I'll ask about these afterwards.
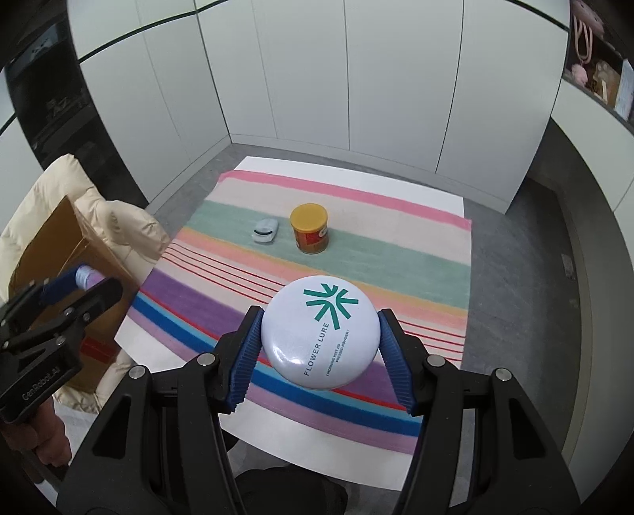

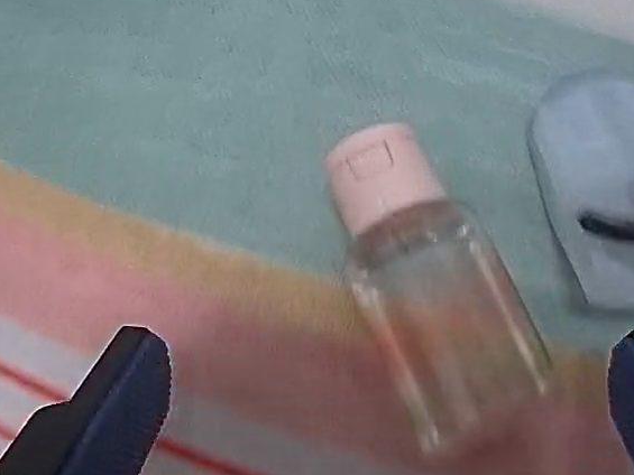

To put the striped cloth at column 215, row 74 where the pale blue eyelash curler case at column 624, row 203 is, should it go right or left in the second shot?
Right.
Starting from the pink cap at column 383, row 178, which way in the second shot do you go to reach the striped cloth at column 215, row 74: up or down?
Up.
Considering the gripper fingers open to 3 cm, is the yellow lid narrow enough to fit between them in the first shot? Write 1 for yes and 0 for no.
0
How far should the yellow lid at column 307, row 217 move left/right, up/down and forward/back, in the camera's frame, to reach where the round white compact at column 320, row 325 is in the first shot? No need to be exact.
Right 2 cm, down 8 cm and back 26 cm.
